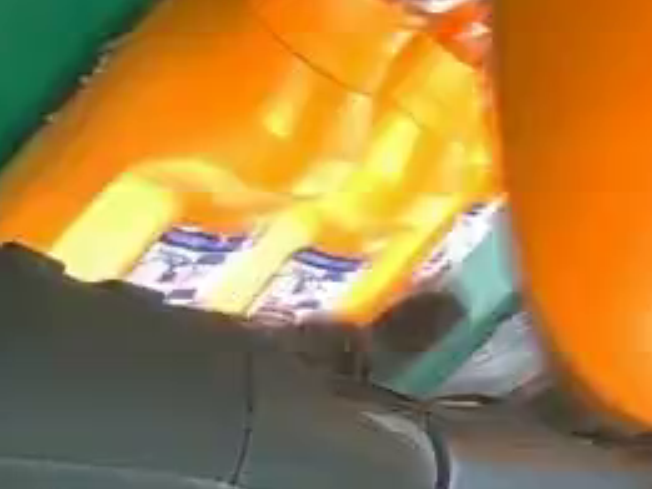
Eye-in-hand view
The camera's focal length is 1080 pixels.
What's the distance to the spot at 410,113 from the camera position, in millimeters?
369
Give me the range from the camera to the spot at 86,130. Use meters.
0.316
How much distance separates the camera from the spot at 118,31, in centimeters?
32.7
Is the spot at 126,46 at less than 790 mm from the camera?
yes
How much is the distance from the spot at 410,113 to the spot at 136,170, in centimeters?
10.1
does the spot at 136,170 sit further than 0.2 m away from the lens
yes
